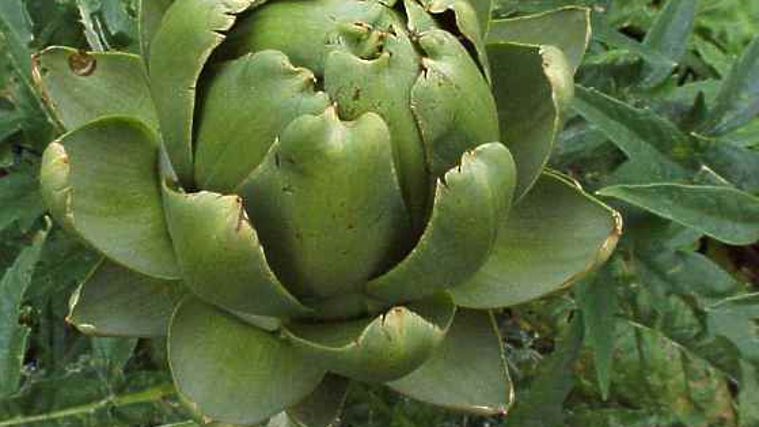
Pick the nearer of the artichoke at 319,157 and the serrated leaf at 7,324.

The nearer one is the artichoke.

